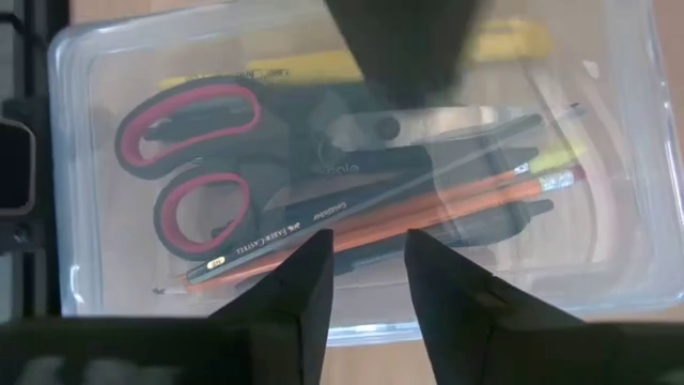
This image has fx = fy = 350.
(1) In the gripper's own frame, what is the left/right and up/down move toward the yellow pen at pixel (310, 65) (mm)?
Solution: 26 mm to the left / 55 mm up
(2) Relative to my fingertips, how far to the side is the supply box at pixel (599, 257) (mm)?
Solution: 97 mm to the right
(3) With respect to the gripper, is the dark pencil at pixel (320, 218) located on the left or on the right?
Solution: left
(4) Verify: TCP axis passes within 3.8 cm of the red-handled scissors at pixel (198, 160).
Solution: nope
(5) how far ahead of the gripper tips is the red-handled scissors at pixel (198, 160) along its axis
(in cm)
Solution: 6.2 cm
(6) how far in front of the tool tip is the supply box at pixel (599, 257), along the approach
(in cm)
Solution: 2.9 cm
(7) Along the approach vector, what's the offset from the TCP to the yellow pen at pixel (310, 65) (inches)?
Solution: 3.0 in
